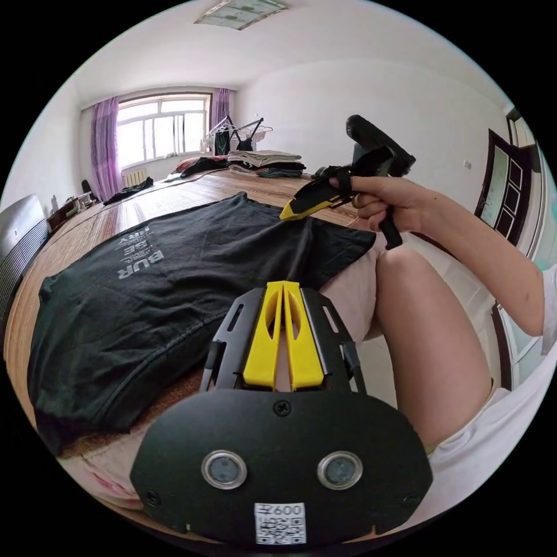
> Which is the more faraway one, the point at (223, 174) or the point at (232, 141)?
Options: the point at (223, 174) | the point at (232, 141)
the point at (232, 141)
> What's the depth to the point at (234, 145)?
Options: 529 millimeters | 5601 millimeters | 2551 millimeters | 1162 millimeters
2551 millimeters
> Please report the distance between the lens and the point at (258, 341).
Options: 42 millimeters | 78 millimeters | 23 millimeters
78 millimeters
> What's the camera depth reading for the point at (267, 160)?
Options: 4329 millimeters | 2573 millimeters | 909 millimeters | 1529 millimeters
909 millimeters
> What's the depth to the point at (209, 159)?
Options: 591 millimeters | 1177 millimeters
1177 millimeters
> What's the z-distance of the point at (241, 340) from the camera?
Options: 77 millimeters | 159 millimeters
77 millimeters
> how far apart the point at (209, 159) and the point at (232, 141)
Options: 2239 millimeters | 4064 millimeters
2239 millimeters
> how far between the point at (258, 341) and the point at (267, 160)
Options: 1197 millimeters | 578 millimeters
1197 millimeters
